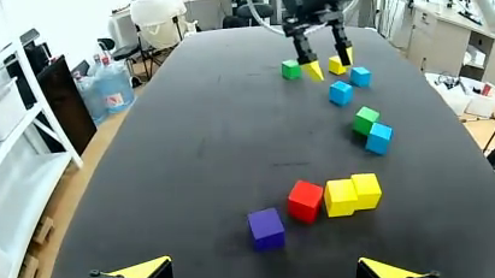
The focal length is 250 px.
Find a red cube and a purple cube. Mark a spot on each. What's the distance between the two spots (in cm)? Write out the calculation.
Red cube: at (304, 202), depth ~ 26.3 cm
Purple cube: at (266, 226), depth ~ 24.6 cm
Gap in the image plane ~ 4.5 cm
Depth gap = 26.3 - 24.6 = 1.7 cm
Total distance = sqrt(gap in the image plane**2 + depth gap**2) = sqrt(4.5**2 + 1.7**2) = 4.8 cm
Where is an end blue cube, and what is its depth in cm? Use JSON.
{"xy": [360, 74], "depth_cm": 45.9}
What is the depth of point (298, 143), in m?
0.368
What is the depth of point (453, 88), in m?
1.533
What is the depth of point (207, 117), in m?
0.428
